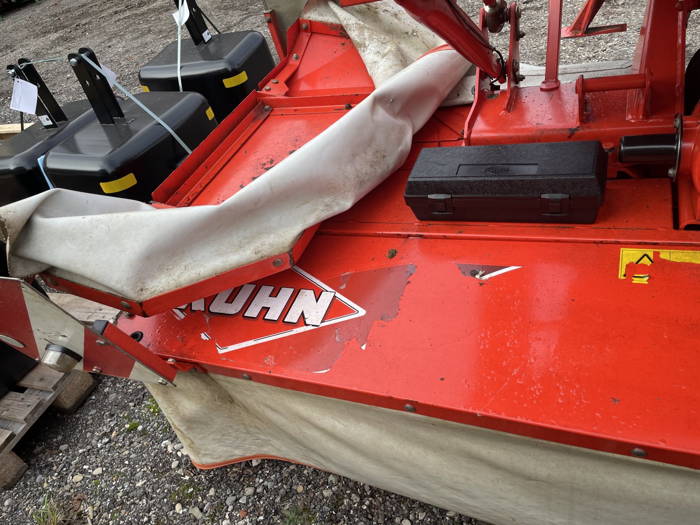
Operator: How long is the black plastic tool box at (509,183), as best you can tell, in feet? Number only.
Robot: 1.3
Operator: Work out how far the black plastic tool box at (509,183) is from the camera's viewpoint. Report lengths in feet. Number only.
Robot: 4.1
